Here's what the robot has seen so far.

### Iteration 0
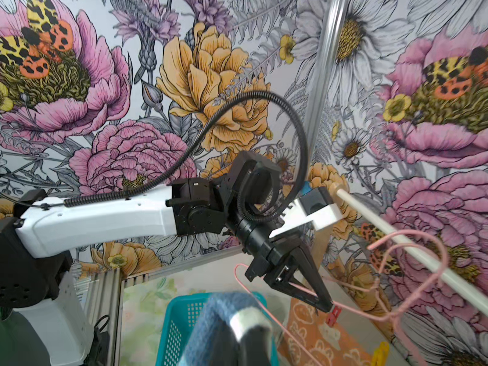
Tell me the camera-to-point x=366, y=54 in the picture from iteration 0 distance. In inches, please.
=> 21.7 inches

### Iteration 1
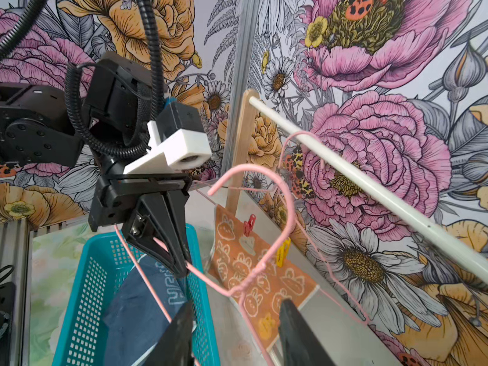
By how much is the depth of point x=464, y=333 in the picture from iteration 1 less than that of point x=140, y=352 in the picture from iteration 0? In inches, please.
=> 4.0 inches
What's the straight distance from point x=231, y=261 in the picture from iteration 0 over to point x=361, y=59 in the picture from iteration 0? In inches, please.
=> 28.3 inches
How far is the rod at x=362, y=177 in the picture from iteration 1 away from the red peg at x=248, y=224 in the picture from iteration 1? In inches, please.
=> 9.5 inches
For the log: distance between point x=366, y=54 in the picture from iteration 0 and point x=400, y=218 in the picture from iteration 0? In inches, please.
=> 15.8 inches
